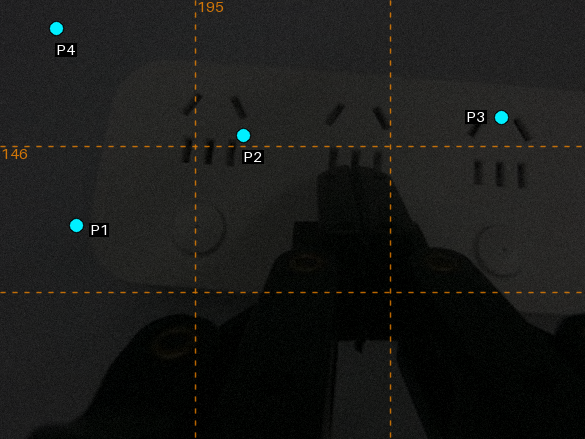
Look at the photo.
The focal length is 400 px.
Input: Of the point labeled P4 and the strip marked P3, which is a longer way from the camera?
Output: the point labeled P4
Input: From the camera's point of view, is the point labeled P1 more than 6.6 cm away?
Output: yes
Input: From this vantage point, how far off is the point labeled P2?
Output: 11.8 cm
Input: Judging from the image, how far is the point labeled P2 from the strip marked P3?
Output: 7.7 cm
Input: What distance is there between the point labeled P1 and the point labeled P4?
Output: 8.2 cm
